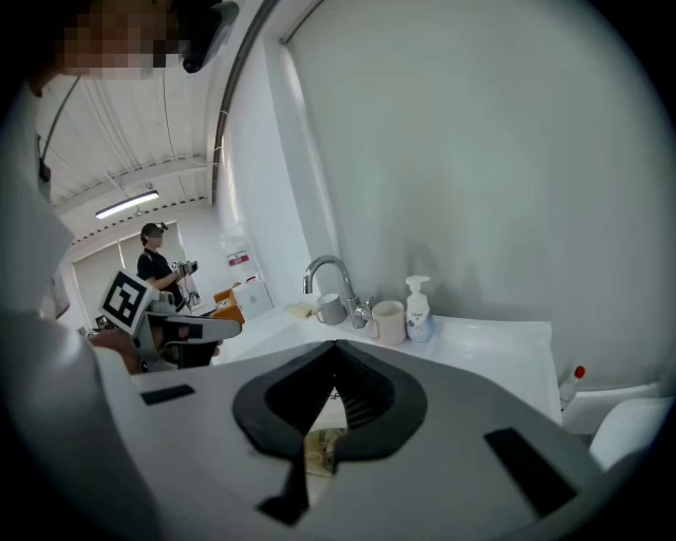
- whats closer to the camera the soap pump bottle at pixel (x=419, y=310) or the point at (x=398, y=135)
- The soap pump bottle at pixel (x=419, y=310)
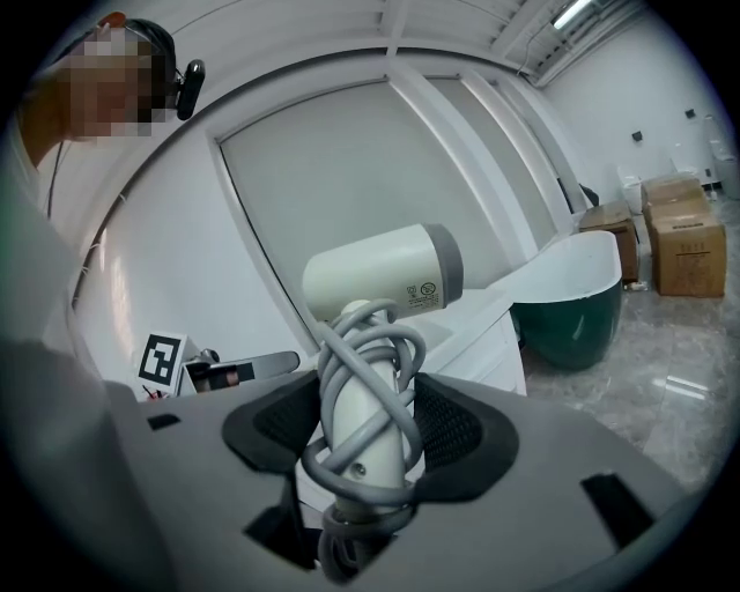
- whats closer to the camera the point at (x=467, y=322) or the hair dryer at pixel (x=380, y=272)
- The hair dryer at pixel (x=380, y=272)
